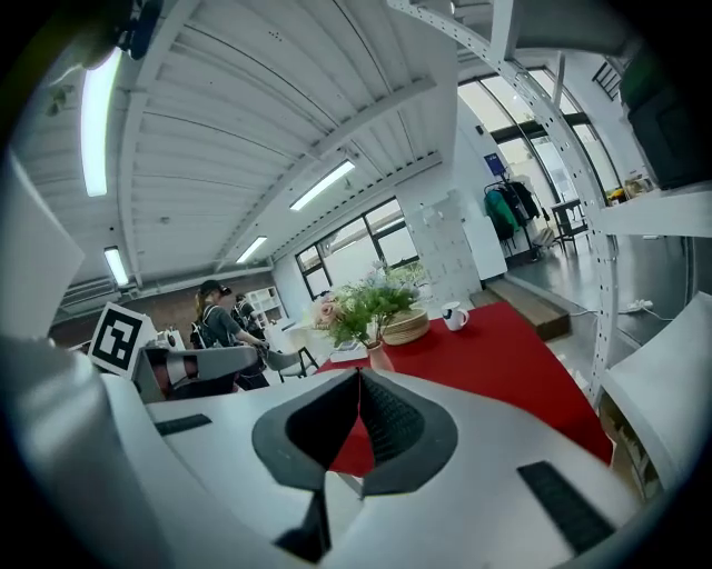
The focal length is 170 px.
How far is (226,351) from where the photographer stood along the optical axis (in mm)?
158

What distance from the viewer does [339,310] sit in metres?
0.35

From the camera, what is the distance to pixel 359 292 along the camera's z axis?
357mm

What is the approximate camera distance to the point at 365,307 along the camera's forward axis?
354 millimetres

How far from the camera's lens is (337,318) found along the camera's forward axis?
351 mm

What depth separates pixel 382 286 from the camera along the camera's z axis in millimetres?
359

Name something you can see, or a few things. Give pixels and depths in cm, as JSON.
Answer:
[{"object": "flowers", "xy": [362, 306], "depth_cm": 35.4}]

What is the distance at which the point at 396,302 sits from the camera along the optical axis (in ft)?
1.20

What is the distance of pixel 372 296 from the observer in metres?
0.35
